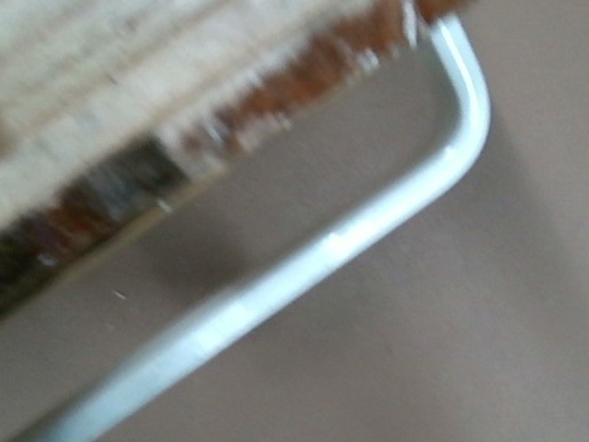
distance from point <372, 427> to point <585, 194> (centimeters):
15.8
distance from camera to point <69, 427> (centimeters):
11.0
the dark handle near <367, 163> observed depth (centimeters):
Not in view.
